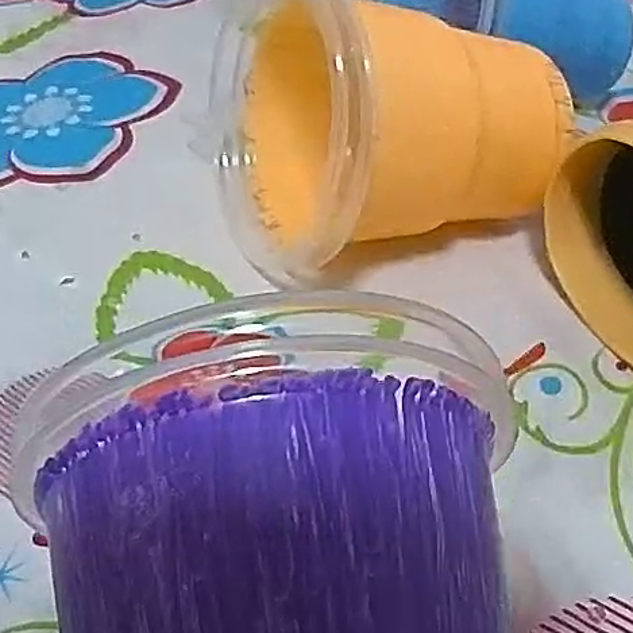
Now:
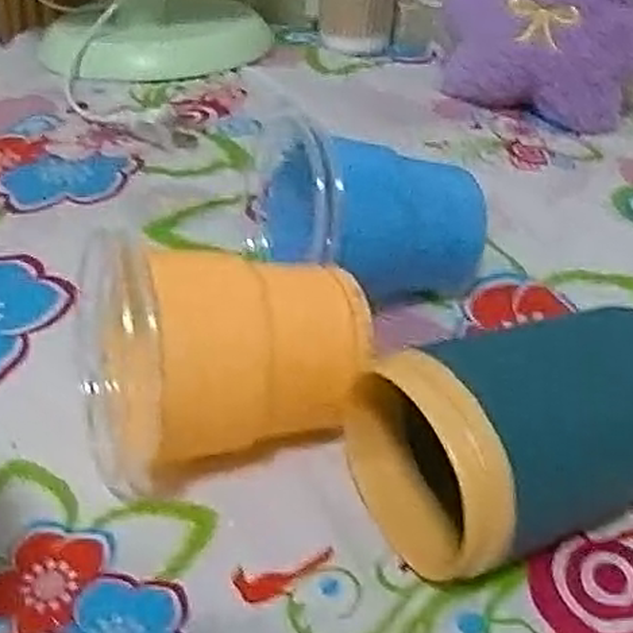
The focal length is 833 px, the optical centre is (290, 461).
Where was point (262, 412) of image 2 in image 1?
[466, 183]
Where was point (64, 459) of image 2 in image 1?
[201, 249]
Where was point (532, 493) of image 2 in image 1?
out of view
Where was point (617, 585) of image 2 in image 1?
out of view
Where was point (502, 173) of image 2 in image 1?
hidden
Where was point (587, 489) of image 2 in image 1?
out of view
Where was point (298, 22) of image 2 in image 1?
out of view
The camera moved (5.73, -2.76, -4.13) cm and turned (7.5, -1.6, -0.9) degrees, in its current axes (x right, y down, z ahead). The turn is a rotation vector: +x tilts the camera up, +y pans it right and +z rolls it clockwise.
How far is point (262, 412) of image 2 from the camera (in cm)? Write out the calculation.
Same point in image 1: (466, 183)
Lens distortion: too large to triangulate
Depth by eye: about 24.0 cm
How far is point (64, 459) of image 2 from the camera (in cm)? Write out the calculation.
Same point in image 1: (201, 249)
Lens distortion: small
With the camera's turn undone = (201, 249) rotated by (-7.5, 1.6, 0.9) degrees = (229, 361)
Parallax in x = 229 - 64 = 165 px
Pixels from centre = 229 - 290 = -61 px
Depth = (focal length * move right - pixels from centre * move ahead) / parallax = (833 * 5.73 - (-61) * (-4.13)) / 165 = (4773.09 - 251.93) / 165 = 4521.16 / 165 = 27.4 cm
